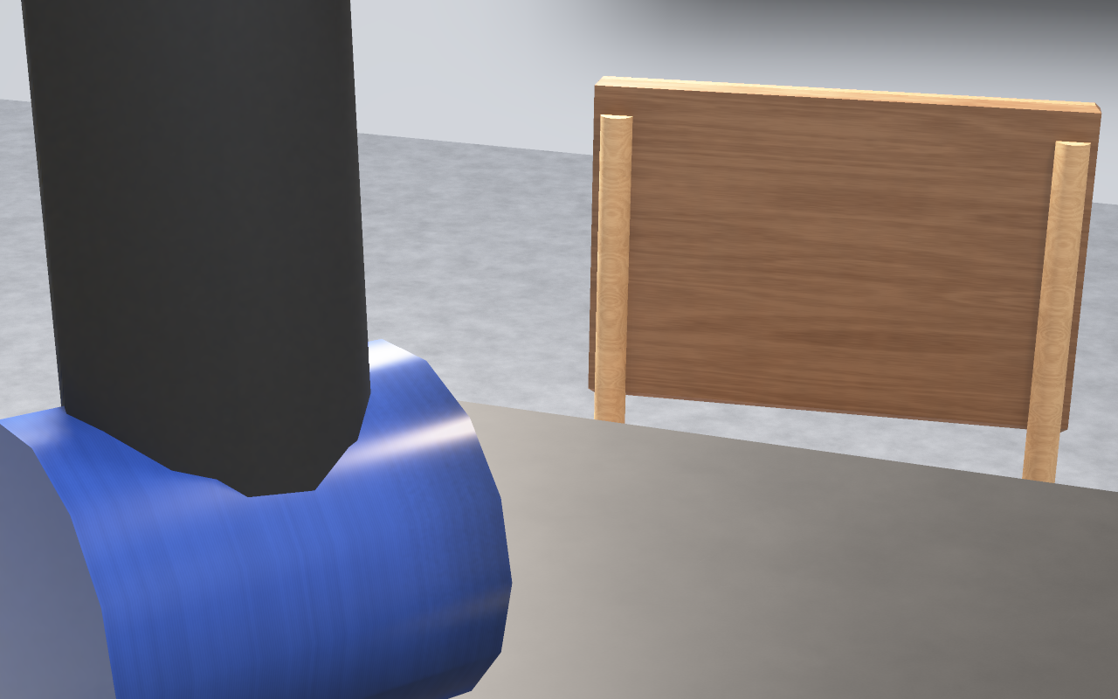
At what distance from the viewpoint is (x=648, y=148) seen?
1.665m

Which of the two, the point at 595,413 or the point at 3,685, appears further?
the point at 595,413

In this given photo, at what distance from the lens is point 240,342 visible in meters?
0.478

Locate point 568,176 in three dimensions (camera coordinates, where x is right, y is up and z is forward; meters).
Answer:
(0.023, 0.433, 4.845)

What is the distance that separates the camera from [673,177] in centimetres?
166.8

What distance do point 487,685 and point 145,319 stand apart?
374 mm

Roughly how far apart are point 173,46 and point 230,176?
0.034 m

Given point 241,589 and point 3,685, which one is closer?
point 241,589

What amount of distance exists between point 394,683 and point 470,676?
32mm

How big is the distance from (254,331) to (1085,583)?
55.2 cm

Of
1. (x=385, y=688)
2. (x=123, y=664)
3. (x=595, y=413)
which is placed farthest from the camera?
(x=595, y=413)

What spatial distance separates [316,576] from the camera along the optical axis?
49.2cm

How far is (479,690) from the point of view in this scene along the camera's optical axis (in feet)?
2.647

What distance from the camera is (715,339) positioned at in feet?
5.601

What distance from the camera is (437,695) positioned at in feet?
1.784

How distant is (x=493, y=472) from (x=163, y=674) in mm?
563

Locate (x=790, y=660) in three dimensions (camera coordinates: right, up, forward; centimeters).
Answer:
(10.0, -13.4, 83.5)

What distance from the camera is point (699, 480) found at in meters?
1.022

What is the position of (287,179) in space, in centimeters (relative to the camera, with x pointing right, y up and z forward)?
(-6.6, 4.2, 47.5)

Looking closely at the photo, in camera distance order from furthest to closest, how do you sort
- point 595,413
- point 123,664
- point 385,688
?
point 595,413
point 385,688
point 123,664

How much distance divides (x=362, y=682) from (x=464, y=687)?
0.047m

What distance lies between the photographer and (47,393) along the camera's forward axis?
3.332 meters
